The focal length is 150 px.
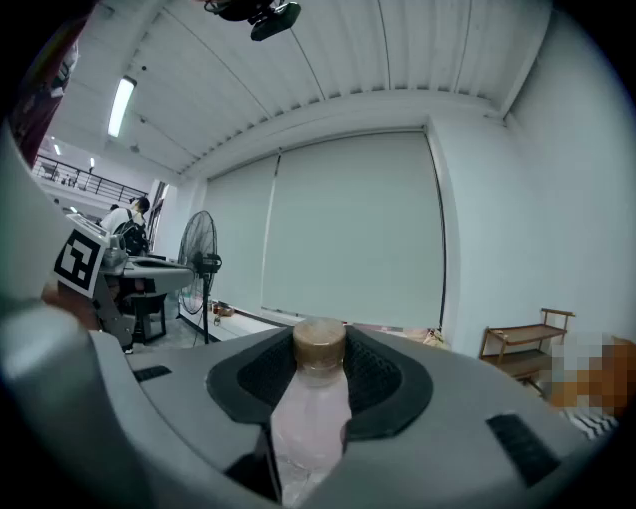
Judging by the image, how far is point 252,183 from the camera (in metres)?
1.984

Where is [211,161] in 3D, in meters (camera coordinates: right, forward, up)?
(-1.926, 2.137, 1.665)

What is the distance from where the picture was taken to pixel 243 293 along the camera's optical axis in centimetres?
176.9

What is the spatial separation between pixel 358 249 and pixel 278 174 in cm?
142.5

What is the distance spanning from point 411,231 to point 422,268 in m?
0.329

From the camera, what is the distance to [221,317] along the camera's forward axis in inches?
64.14

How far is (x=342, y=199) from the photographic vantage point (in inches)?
56.72

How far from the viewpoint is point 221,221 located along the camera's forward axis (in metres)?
2.143

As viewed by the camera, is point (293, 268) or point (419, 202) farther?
point (293, 268)

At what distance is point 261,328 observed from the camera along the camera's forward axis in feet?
4.936

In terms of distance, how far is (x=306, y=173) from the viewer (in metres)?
1.648

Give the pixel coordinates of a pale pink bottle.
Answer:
[310, 423]

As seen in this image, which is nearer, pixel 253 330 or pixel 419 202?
pixel 419 202

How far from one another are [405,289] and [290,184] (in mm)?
1657

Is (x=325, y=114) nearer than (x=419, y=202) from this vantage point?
No

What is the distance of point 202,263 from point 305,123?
6.198ft

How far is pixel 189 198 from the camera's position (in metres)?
2.390

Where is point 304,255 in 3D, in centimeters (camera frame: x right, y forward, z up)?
(-13.6, 151.5, -1.0)
